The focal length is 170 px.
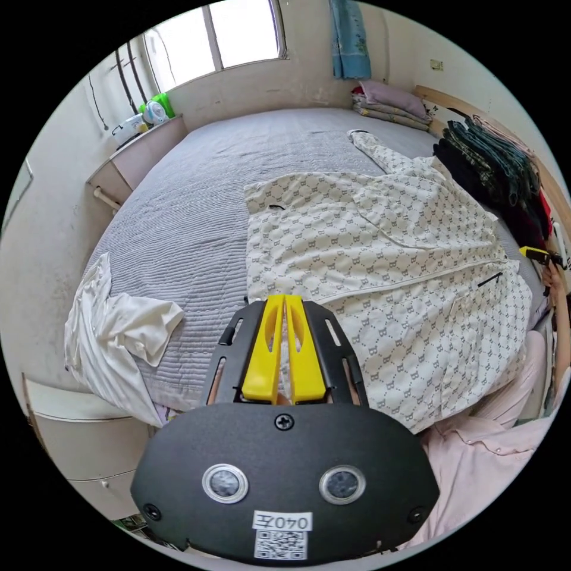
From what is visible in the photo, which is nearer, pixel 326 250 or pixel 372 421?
pixel 372 421

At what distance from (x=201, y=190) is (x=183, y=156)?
59.4 centimetres

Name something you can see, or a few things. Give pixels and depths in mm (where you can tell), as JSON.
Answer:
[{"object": "white garment", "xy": [118, 333]}, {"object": "jacket", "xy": [380, 261], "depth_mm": 263}, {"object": "window", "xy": [237, 36]}, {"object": "bed", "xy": [195, 195], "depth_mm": 433}]

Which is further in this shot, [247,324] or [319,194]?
[319,194]

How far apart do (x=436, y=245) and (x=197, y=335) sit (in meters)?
0.473

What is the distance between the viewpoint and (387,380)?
0.193m

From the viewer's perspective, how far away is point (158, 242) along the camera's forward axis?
0.359 meters

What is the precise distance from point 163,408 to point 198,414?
1.018 ft

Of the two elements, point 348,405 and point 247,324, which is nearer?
point 348,405

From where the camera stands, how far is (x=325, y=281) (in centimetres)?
26.6

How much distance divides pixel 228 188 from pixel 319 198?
0.278m

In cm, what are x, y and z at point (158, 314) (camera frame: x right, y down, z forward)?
(-23.0, 4.2, 24.1)

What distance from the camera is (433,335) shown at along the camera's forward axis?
0.200m

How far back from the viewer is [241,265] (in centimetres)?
29.2

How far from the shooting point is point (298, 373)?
0.226ft

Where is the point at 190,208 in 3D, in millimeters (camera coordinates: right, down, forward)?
(-285, -239, 403)

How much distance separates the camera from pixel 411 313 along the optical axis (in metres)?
0.220

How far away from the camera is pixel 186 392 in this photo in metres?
0.213
